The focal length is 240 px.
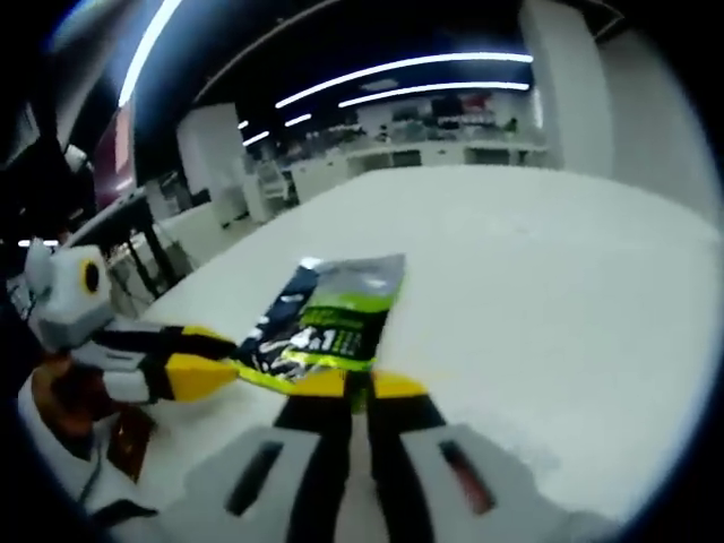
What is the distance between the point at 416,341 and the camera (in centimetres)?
15.1

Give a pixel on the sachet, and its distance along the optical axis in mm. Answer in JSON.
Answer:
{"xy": [328, 319], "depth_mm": 185}

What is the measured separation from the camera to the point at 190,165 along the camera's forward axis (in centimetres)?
322.7

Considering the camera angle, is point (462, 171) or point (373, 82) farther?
point (373, 82)

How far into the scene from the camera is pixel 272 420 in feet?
0.380

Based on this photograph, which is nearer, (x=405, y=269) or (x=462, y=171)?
(x=405, y=269)

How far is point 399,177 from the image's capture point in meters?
0.668

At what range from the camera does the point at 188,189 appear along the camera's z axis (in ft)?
11.532

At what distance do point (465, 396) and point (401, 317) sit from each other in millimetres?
80

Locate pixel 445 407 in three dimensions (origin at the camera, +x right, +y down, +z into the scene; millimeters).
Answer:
(45, 75, 105)

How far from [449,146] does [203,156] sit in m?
3.910

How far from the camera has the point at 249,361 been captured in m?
0.161

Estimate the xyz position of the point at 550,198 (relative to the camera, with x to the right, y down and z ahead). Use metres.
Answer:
(0.361, -0.133, 0.329)

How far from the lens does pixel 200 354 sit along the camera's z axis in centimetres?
15.6

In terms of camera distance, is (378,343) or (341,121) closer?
(378,343)

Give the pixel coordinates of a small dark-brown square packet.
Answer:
[130, 439]

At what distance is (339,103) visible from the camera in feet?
12.611

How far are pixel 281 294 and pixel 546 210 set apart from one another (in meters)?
0.401

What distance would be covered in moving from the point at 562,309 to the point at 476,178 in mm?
487
